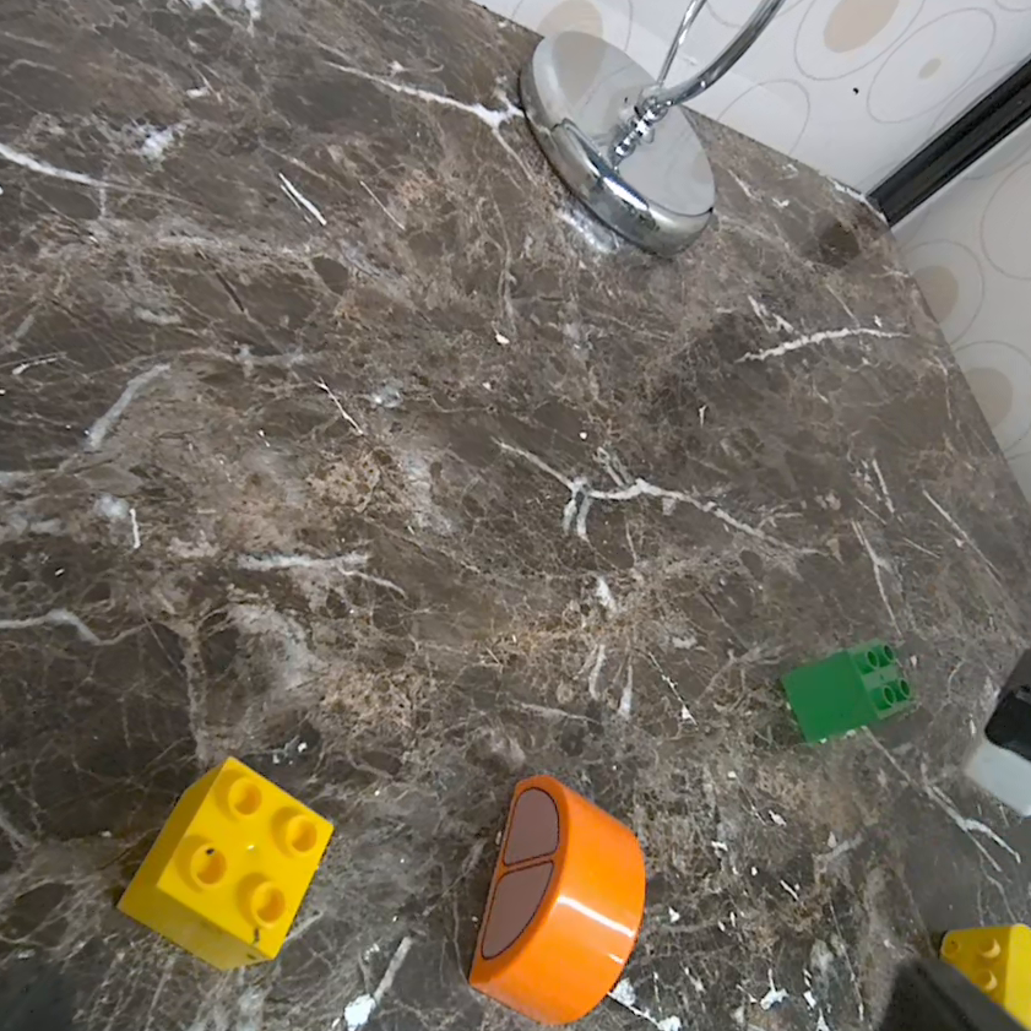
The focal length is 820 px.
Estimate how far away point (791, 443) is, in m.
0.49
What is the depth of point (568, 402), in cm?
38.9
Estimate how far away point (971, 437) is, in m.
0.67
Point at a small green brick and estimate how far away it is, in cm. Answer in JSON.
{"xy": [845, 692], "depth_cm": 37.0}
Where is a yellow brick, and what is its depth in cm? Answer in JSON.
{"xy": [216, 891], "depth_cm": 18.2}
